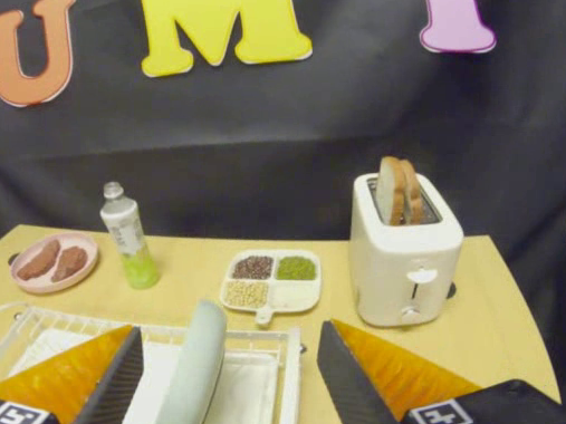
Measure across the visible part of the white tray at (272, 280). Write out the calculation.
Actual size: about 16.7 cm
Edges: (222, 283), (322, 283)
Size in pixels = 322 - 222 = 100 px
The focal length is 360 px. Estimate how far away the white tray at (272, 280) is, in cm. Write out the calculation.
Distance from the camera = focal length * actual size / size in pixels = 360 * 16.7 / 100 = 60.1 cm
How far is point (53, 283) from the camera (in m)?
0.590
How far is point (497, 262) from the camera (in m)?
0.536
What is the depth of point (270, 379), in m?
0.385
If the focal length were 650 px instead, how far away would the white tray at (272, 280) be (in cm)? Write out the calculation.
Distance from the camera = focal length * actual size / size in pixels = 650 * 16.7 / 100 = 108.5 cm
